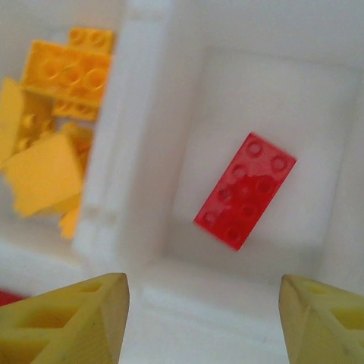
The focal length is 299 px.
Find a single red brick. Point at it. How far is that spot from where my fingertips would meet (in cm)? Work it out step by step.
Where the fingertips would meet: at (204, 288), depth ≈ 9.4 cm
Single red brick: at (246, 192), depth ≈ 17.0 cm
Ahead = object depth - fingertip depth = 17.0 - 9.4 = 7.6 cm
Right of the fingertips ≈ 2.5 cm
Down from the fingertips ≈ -2.8 cm
Straight-line distance = √(ahead² + right² + down²) = √(7.6² + 2.5² + (-2.8)²) = 8.5 cm
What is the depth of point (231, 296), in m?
0.157
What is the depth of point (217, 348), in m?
0.192
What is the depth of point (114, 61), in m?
0.129
